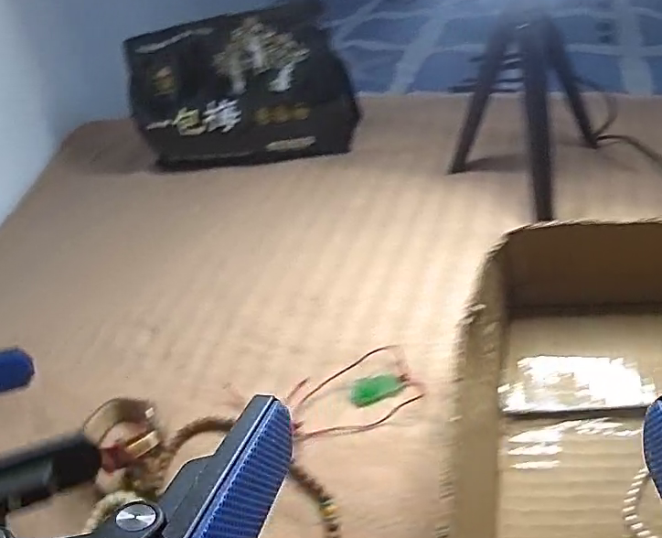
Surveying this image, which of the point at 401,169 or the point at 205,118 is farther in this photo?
the point at 205,118

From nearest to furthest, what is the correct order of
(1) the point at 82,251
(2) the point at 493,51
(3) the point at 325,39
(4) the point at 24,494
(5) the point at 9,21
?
(4) the point at 24,494 < (2) the point at 493,51 < (3) the point at 325,39 < (1) the point at 82,251 < (5) the point at 9,21

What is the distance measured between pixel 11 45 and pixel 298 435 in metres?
0.657

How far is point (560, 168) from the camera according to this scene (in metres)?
0.439

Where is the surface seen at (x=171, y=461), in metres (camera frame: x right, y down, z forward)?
(-0.105, 0.118, 0.331)

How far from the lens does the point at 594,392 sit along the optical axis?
0.274 metres

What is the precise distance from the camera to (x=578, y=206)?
39.9 centimetres

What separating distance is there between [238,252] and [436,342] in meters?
0.199

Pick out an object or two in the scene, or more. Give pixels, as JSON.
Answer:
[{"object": "gold-coloured watch", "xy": [122, 430]}]

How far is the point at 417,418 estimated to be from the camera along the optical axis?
30.7cm

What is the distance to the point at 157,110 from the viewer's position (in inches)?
22.26

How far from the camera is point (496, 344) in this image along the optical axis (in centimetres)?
30.1

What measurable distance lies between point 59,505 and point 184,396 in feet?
0.401

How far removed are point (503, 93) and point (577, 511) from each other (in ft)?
1.449

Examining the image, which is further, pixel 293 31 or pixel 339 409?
pixel 293 31

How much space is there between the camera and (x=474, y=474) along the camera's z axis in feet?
0.760

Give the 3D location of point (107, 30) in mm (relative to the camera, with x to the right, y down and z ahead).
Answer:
(-371, -360, 786)

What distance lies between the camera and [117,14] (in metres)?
0.796
